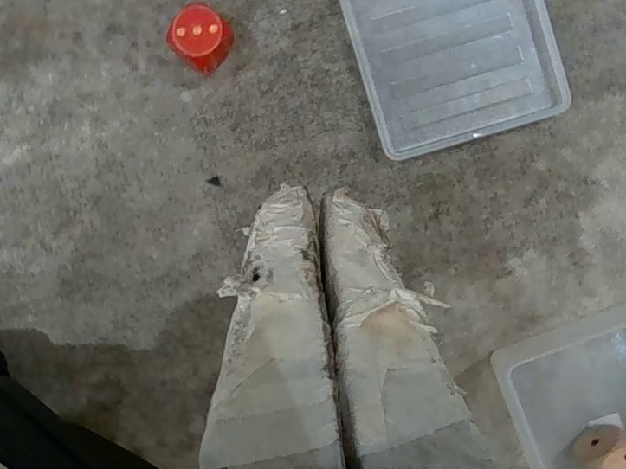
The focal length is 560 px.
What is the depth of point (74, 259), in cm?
56.8
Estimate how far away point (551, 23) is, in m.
0.530
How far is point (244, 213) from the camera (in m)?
0.555
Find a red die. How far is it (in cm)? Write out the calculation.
Pixel: (201, 36)
Endpoints: (175, 16), (226, 56)
Size in the image = sqrt((226 - 175)^2 + (56 - 16)^2) = 65 px
Actual size: about 5.8 cm
Depth = focal length * actual size / size in the image = 560 * 5.8 / 65 = 50.0 cm
